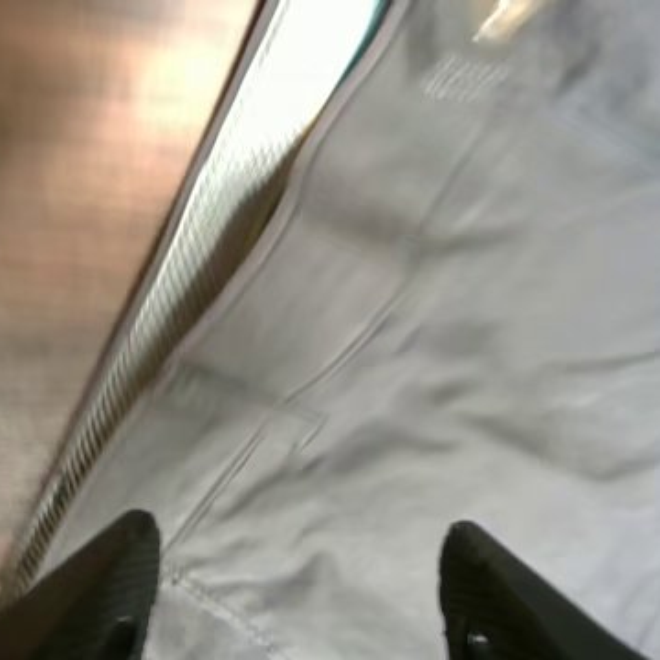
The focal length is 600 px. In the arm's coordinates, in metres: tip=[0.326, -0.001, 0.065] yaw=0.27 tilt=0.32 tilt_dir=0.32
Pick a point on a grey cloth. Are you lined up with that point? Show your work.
Grey cloth: pixel (541, 338)
Spot straight below the gripper: (214, 340)
Offset right in the image ≈ 0.109 m
Offset up in the image ≈ -0.016 m
Image right, in the arm's axes = (cos(yaw), sin(yaw)) = (cos(0.27), sin(0.27)) = (0.964, 0.267)
Image up, in the arm's axes = (-sin(yaw), cos(yaw)) = (-0.267, 0.964)
Move = offset right × image right + offset up × image up = 0.109 × (0.964, 0.267) + (-0.016) × (-0.267, 0.964) = (0.109, 0.014) m
New position = tip + move = (0.326, -0.001) + (0.109, 0.014) = (0.435, 0.013) m
Length of the move = √(0.109² + 0.014²) = 0.110 m
Lined up (within 0.02 m)? 0.110 ≥ 0.02, so no
